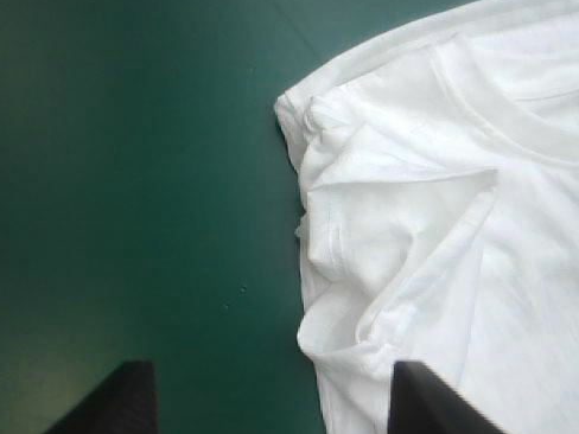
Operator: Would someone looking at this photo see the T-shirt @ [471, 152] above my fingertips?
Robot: Yes.
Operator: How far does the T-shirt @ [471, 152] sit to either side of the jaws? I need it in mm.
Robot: Right: 114mm.
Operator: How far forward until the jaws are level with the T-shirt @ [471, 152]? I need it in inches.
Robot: About 9.0in.
